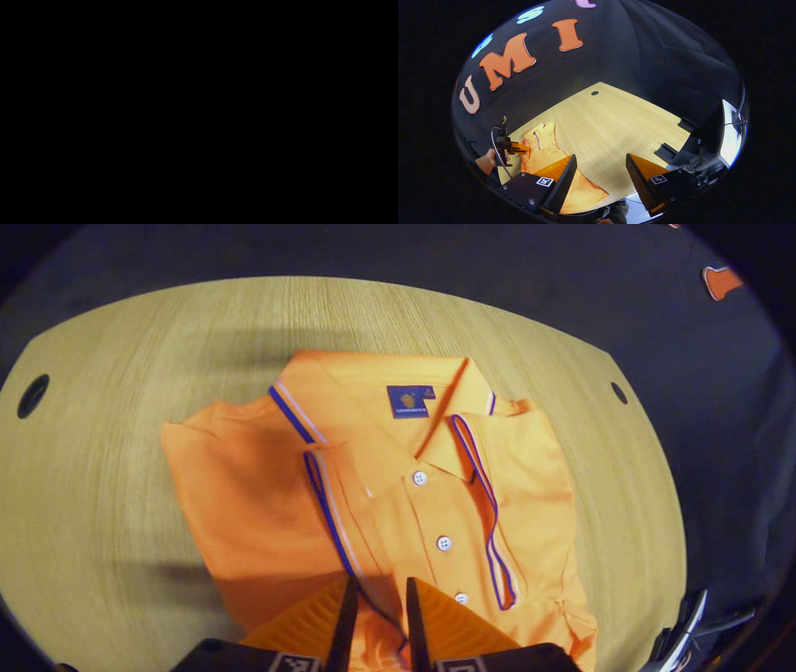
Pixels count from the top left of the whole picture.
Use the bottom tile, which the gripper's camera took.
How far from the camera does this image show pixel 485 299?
33.0 cm

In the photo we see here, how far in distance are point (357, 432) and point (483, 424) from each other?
97mm

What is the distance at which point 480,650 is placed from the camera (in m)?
0.067

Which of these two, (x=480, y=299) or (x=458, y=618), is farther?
(x=480, y=299)

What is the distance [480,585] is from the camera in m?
0.159

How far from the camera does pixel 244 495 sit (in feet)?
0.449

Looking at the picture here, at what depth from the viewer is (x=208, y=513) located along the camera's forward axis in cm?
12.3

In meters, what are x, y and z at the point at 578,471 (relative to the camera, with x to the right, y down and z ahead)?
(0.191, 0.024, 0.255)

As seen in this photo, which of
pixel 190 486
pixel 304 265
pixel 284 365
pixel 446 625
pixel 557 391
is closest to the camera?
pixel 446 625

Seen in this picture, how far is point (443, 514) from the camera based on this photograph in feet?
0.562

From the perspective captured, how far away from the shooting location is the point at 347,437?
0.554 feet

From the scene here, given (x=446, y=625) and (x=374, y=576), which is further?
(x=374, y=576)

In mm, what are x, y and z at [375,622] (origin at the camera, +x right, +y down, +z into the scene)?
(-11, 107, 126)

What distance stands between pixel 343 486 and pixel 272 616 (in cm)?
8.9

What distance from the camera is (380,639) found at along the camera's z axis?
12.2cm

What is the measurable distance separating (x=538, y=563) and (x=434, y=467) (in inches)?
4.54

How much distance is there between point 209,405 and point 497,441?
0.208 meters
